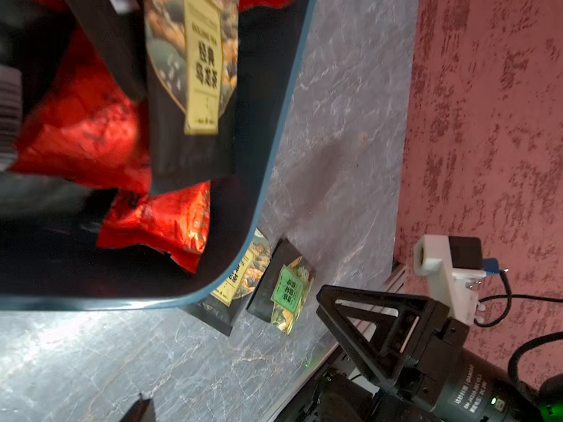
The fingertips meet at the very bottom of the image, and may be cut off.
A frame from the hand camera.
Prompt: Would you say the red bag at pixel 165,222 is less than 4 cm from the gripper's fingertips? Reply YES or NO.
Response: NO.

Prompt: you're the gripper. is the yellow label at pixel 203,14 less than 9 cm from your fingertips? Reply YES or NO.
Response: NO.

